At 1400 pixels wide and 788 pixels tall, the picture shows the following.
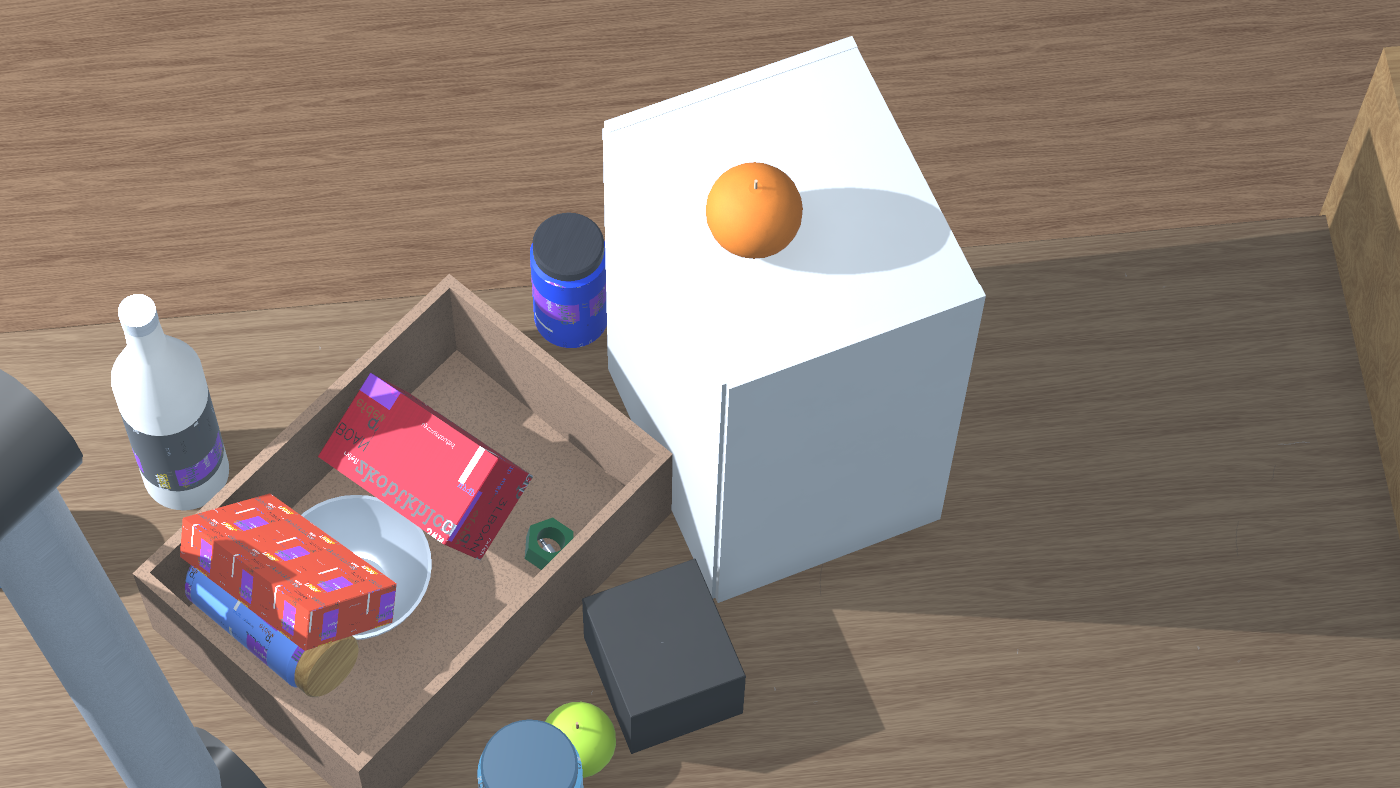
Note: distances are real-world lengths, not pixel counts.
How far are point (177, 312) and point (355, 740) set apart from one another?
1.236 metres

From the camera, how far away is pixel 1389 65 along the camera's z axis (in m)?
2.671

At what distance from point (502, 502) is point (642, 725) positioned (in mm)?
226

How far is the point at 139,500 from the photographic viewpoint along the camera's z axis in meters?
2.764

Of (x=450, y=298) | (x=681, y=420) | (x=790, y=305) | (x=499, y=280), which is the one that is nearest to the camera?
(x=790, y=305)

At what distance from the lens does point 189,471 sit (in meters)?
2.696

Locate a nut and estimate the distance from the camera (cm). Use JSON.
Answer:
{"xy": [542, 532], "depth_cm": 272.9}

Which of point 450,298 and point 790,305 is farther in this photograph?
point 450,298

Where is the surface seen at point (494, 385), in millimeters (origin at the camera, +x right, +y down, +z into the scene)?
(-184, -8, 2817)

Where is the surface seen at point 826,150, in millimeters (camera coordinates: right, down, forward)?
(99, -190, 2455)

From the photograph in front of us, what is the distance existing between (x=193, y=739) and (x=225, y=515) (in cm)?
24.6

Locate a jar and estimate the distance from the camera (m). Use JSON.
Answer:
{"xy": [569, 280], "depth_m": 2.724}

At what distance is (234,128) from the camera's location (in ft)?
12.810

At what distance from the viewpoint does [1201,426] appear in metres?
2.813

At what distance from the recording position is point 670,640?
2618 millimetres

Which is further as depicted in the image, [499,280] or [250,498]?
[499,280]

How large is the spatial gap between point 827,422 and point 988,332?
1.335ft

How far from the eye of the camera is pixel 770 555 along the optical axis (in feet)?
8.801

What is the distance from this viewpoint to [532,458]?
2785mm
